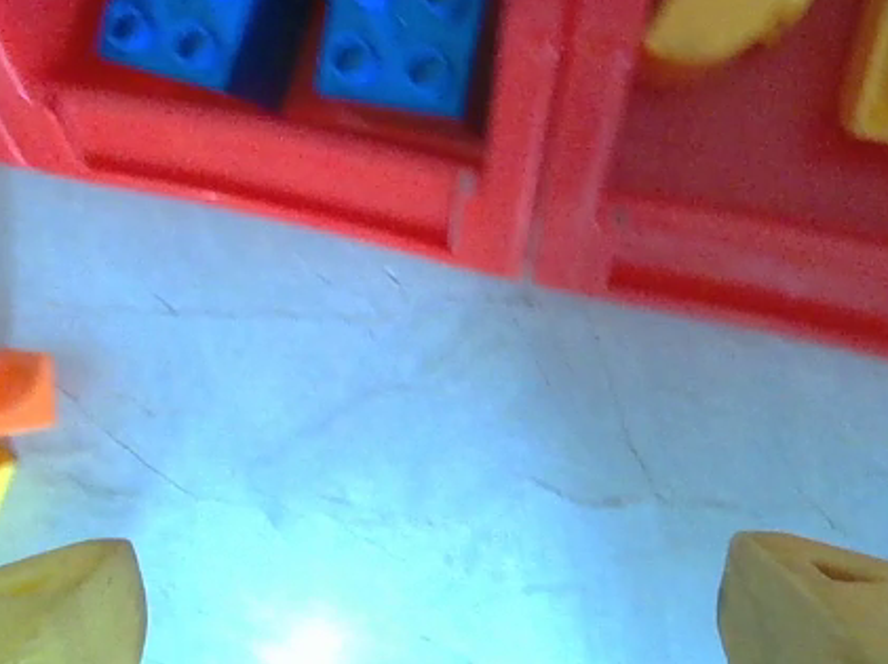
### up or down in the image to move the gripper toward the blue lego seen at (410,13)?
Up

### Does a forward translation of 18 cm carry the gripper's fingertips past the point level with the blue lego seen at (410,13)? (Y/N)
Y

